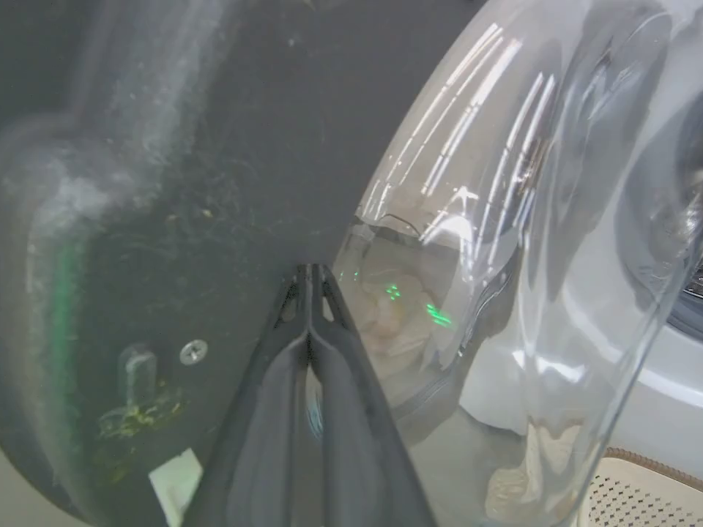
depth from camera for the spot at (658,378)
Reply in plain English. Somewhere near 48.3 cm.
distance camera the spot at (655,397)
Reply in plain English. It's roughly 48.7 cm from the lens.
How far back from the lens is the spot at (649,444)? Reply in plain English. About 52.2 cm from the camera.
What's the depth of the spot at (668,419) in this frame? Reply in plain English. 49.2 cm, roughly.
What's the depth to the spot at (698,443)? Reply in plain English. Estimated at 48.7 cm.
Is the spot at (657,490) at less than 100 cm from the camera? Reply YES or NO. YES.
